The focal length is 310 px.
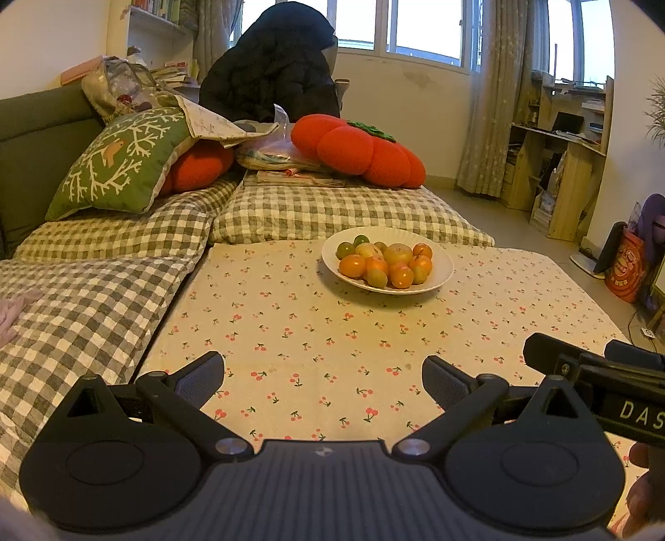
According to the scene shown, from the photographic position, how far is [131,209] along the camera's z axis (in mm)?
494

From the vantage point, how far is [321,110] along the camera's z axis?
111.0 cm

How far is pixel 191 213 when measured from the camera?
0.523 meters

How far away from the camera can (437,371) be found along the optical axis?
0.113 m

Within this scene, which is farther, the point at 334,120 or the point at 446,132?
the point at 446,132

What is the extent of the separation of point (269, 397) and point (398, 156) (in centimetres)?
60.8

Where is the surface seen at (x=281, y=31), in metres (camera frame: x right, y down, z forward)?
(-0.201, -1.221, 1.111)

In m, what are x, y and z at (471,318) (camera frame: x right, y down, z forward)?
(0.220, 0.049, 0.423)

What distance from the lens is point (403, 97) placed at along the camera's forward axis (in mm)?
2089

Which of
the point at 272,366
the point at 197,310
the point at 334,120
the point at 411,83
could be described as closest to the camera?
the point at 272,366

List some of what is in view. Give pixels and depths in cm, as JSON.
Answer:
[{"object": "cherry-print cloth", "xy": [332, 333], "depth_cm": 38.7}, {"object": "white plate", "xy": [440, 275], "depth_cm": 44.7}, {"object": "green pillow", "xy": [120, 158], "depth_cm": 48.6}]

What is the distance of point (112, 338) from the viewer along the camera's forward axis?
29.1 cm

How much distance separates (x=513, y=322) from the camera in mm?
415

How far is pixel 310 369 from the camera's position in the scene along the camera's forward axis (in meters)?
0.336

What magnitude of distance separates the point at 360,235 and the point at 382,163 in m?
0.249

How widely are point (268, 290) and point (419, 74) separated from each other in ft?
7.944

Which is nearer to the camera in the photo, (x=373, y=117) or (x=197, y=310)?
(x=197, y=310)

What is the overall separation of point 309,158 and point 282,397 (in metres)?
0.637
